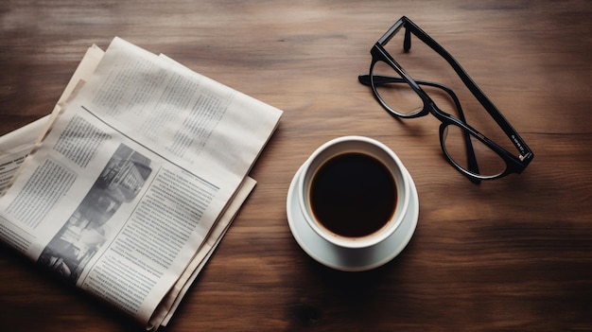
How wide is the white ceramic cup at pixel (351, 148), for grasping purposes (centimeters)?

It's about 7.9 centimeters across.

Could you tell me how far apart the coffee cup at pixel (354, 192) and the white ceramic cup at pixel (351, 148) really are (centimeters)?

It comes to 3.4 centimeters.

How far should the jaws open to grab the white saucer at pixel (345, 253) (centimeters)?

Around 8.5 centimeters, I'd say.

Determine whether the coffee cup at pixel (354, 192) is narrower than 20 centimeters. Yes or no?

Yes.

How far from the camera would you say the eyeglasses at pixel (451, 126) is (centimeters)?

I'd say 50.4 centimeters.

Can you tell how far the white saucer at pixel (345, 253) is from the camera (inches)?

Close to 18.4 inches.

